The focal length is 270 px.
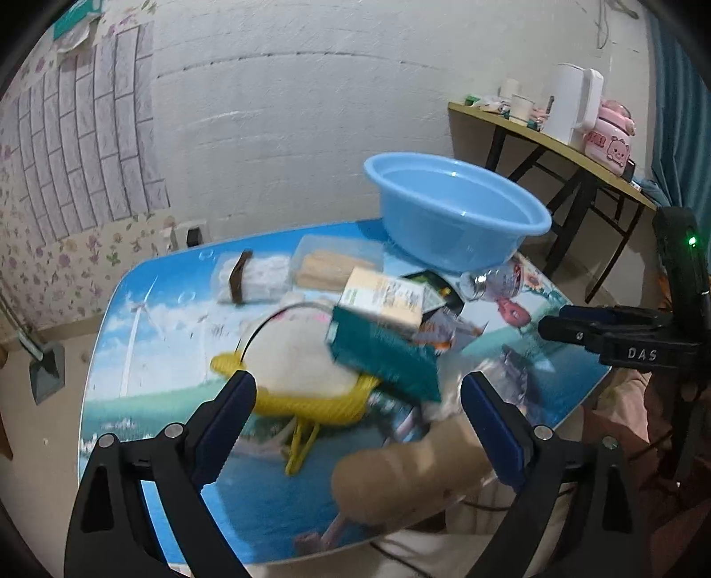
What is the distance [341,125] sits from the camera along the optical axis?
0.669 metres

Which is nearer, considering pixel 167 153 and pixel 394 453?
pixel 394 453

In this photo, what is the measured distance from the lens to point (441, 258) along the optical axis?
0.968 feet

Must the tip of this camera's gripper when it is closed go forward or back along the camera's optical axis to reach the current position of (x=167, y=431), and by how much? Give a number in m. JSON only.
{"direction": "back", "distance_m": 0.070}

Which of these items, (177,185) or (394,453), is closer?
(394,453)

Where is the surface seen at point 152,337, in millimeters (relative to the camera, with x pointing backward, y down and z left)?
(-211, 39, 202)

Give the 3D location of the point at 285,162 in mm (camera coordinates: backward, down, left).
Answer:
(-698, -388, 205)

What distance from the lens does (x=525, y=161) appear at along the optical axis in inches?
27.83

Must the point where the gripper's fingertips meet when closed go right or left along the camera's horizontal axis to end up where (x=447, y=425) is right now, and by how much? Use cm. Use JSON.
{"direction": "right", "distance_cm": 5.5}

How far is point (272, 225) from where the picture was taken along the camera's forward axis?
0.822 metres

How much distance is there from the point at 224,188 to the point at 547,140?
0.858 metres

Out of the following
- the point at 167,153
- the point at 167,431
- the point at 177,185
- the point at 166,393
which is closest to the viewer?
the point at 167,431

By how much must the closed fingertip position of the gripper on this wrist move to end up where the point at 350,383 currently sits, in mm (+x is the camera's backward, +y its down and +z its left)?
(-18, 14, 4)

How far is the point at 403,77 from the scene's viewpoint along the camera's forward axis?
60.3cm

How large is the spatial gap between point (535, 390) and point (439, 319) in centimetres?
12.1

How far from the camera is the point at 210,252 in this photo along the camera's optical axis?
12.44 inches

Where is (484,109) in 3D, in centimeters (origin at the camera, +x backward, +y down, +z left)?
(-62.0, -57.3, -38.7)

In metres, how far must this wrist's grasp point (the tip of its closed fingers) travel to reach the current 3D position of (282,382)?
0.043

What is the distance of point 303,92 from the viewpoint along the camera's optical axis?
56.7 cm

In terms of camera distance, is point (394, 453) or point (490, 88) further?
point (490, 88)

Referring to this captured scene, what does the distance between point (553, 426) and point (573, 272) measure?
174.3cm

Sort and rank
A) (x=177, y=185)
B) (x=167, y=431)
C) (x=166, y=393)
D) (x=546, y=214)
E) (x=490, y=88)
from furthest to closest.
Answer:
1. (x=490, y=88)
2. (x=177, y=185)
3. (x=546, y=214)
4. (x=166, y=393)
5. (x=167, y=431)

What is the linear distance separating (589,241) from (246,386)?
1.905 metres

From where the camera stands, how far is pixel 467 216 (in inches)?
8.79

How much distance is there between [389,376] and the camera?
15.4cm

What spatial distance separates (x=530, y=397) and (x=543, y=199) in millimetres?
1376

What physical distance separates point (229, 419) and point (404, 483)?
8.9cm
